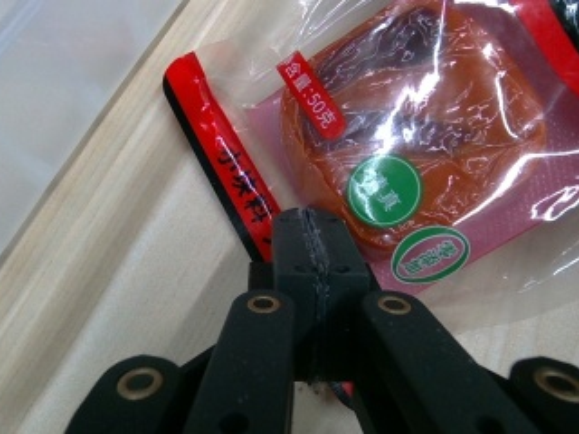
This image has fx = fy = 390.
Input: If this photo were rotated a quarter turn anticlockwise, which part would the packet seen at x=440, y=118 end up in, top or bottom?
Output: top
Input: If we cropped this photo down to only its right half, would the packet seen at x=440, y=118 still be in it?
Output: yes
